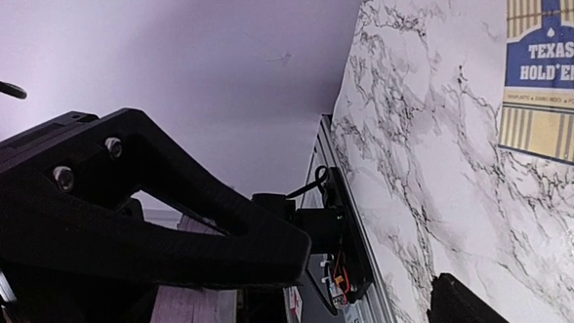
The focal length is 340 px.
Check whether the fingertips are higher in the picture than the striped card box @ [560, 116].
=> No.
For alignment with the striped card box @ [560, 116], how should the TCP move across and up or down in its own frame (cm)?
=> Right 11.5 cm; up 4.0 cm.
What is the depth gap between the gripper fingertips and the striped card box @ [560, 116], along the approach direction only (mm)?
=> About 50 mm.
